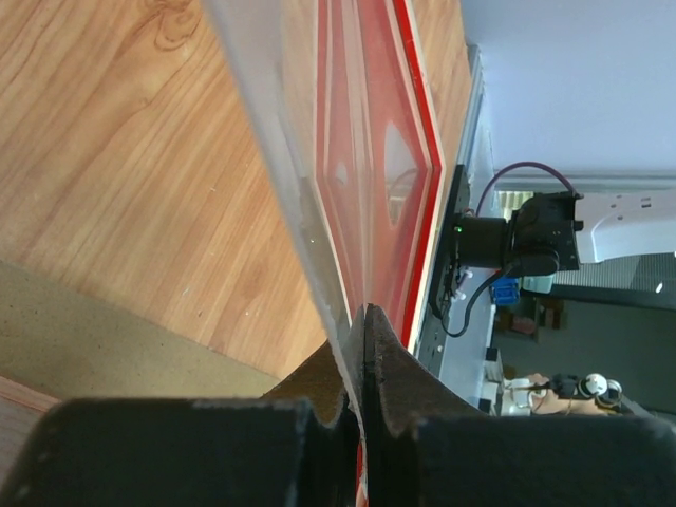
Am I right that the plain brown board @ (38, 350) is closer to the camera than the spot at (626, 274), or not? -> Yes.
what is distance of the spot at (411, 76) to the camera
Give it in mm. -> About 360 millimeters.
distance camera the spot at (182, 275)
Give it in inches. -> About 7 inches.
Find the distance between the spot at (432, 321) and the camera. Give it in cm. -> About 51 centimeters.
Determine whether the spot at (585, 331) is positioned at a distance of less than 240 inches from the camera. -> Yes.
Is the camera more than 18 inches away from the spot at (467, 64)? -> Yes.
